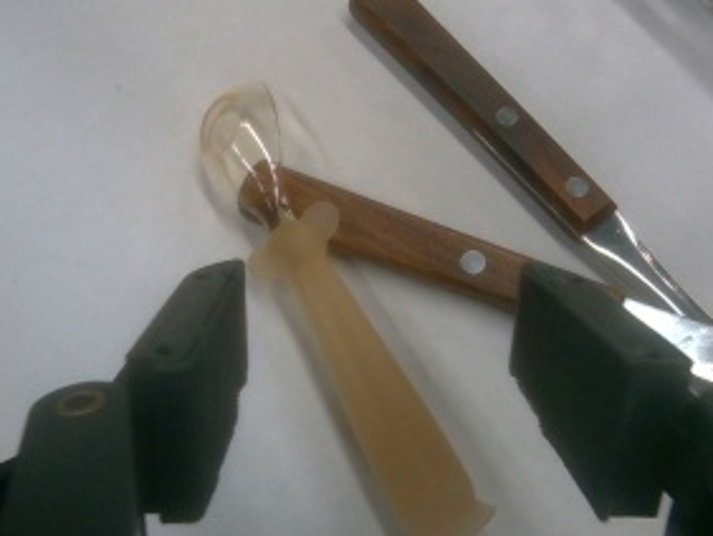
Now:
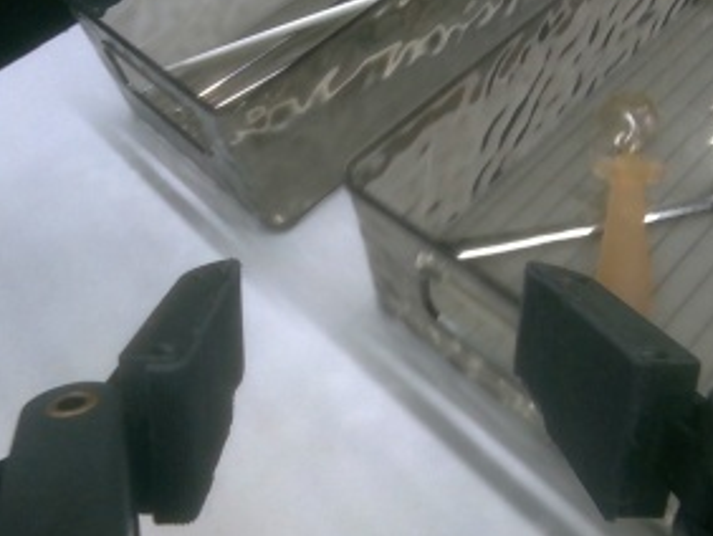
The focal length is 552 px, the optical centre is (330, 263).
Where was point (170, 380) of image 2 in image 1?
on the gripper
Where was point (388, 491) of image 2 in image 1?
out of view
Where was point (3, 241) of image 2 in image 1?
out of view
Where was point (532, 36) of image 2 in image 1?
out of view
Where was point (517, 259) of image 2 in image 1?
out of view
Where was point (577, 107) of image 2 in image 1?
out of view
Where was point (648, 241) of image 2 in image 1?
out of view
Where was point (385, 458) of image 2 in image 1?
out of view
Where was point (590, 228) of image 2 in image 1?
out of view
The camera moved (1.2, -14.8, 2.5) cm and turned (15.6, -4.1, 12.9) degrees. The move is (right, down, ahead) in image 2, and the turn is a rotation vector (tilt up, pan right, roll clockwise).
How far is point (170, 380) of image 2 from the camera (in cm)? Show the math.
Same point in image 1: it moves with the camera, so can't triangulate
Estimated depth ≈ 6.6 cm
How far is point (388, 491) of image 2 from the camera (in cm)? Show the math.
Same point in image 1: out of view, so can't triangulate
Estimated depth ≈ 18.7 cm
